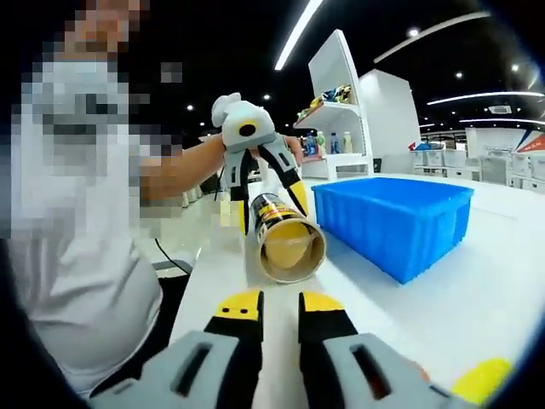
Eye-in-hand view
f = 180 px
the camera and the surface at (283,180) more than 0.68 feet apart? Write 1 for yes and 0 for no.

1

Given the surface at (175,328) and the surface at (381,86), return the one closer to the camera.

Closer: the surface at (175,328)

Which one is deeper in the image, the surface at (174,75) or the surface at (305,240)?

The surface at (174,75) is more distant.

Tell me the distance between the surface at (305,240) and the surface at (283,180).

Just about 0.4 feet.

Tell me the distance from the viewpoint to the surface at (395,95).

Its depth is about 7.3 feet.

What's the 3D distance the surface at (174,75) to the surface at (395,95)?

Around 12.8 feet, point to point.

